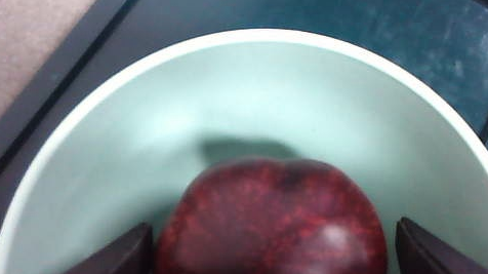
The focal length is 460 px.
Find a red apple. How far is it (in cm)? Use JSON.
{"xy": [272, 255], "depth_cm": 9.3}
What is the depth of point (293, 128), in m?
0.153
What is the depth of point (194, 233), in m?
0.100
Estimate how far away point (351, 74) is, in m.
0.129
